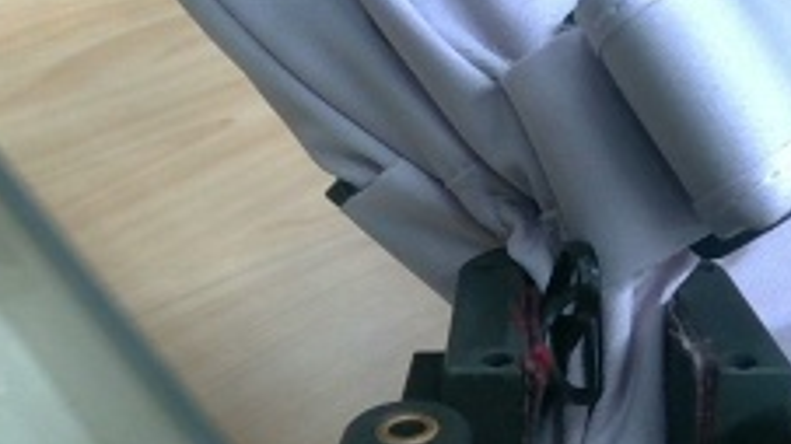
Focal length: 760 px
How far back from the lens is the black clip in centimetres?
About 8.9 cm.
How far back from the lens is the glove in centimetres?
About 8.8 cm.
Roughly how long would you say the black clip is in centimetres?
Somewhere around 1.9 cm.
